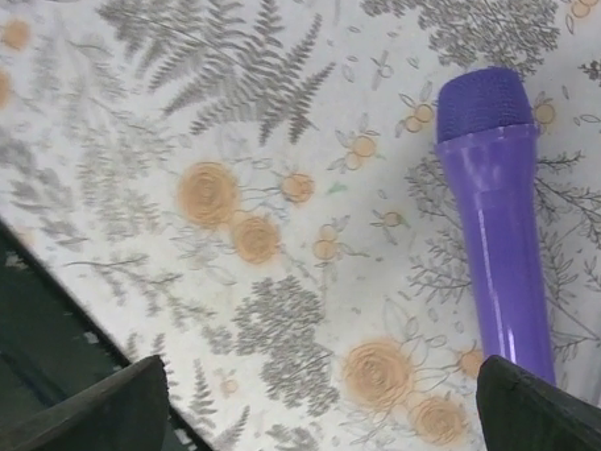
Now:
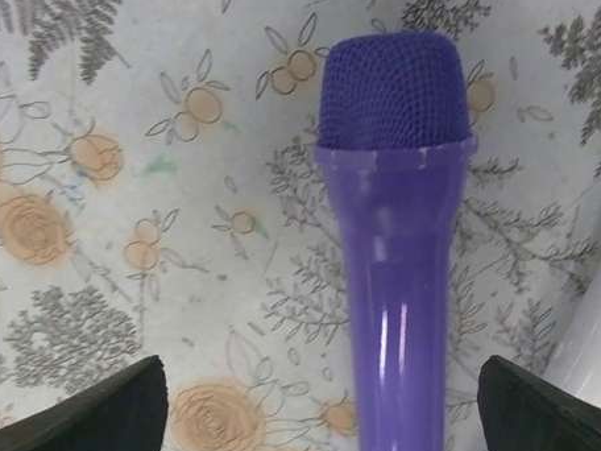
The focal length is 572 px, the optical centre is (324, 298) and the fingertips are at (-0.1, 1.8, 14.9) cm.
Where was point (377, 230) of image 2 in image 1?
[476, 189]
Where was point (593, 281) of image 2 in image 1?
out of view
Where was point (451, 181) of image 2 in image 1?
[525, 150]
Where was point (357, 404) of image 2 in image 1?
[483, 348]
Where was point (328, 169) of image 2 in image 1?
[443, 154]
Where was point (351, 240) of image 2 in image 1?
[461, 204]
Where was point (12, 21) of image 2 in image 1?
[252, 115]
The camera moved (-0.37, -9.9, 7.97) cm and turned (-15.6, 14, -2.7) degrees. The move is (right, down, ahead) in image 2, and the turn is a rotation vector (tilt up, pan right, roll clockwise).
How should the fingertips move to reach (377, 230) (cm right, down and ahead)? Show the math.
Same point in image 1: (476, 189)
Lens distortion: small
Without the rotation = (476, 189) rotated by (15.6, -14, 2.7) degrees = (348, 26)
Parallax in y = 26 - 230 = -204 px
Pixels from centre = 26 - 298 = -272 px
Depth = (focal length * move down - pixels from centre * move ahead) / parallax = (572 * (-9.9) - (-272) * 7.97) / (-204) = (-5662.8 - (-2167.84)) / (-204) = -3494.96 / (-204) = 17.1 cm
Right of the camera = (x - centre x) * depth / focal length = (377 - 324) * 17.1 / 572 = 1.6 cm
Down from the camera = (y - centre y) * depth / focal length = (230 - 298) * 17.1 / 572 = -2.0 cm
From the fingertips = (right, down, depth) - fingertips = (1.6, -2.0, 17.1) - (-0.1, 1.8, 14.9) = (1.7, -3.8, 2.2) cm
Between the fingers? no
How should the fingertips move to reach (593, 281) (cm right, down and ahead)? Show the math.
Same point in image 1: out of view, so can't triangulate
Depth by eye ~ 19.5 cm
Right of the camera = (x - centre x) * depth / focal length = (593 - 324) * 19.5 / 572 = 9.2 cm
Down from the camera = (y - centre y) * depth / focal length = (281 - 298) * 19.5 / 572 = -0.6 cm
From the fingertips = (right, down, depth) - fingertips = (9.2, -0.6, 19.5) - (-0.1, 1.8, 14.9) = (9.3, -2.4, 4.6) cm
Between the fingers? no
